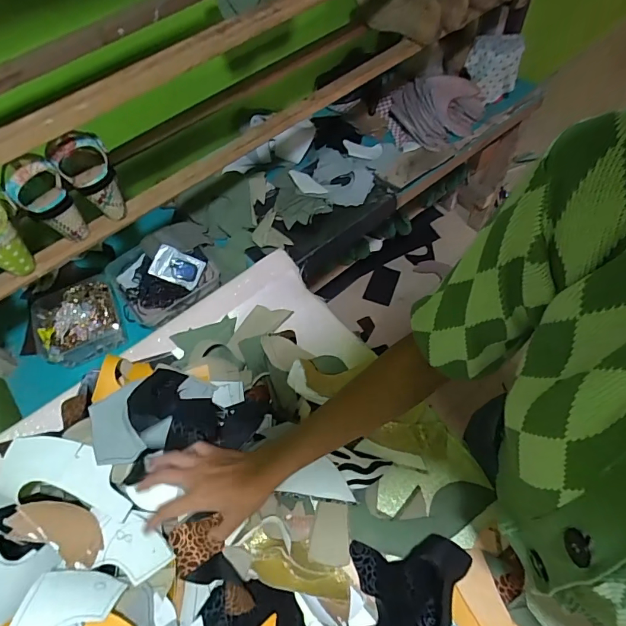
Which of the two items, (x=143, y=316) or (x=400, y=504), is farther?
(x=143, y=316)

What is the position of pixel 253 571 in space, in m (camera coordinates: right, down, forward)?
(-0.075, 0.328, 0.534)

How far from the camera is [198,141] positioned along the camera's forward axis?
1104mm

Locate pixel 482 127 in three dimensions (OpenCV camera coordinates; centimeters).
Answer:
(45.0, -49.3, 111.9)

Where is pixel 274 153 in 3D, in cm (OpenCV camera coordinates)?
(-10.2, -42.0, 111.4)

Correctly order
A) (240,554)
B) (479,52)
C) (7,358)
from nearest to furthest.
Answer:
(240,554)
(7,358)
(479,52)

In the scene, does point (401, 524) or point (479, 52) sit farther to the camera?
point (479, 52)

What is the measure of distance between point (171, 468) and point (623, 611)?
416 millimetres

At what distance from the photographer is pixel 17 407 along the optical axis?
0.894 meters

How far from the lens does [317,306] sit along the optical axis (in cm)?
75.6

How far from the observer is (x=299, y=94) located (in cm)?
114.4

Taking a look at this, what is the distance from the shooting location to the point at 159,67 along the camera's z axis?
0.613 metres

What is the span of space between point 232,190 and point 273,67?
10.84 inches

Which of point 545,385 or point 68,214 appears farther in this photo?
point 68,214

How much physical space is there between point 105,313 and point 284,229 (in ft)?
1.438

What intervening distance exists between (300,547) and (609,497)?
0.419 metres

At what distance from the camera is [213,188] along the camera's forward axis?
1030 mm

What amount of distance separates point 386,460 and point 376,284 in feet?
3.619

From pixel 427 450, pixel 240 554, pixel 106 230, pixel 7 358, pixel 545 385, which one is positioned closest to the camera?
pixel 545 385

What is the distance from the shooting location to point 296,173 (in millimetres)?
1051

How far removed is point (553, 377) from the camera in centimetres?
27.9

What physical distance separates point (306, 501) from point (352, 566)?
0.321 feet

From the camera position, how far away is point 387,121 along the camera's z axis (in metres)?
1.156
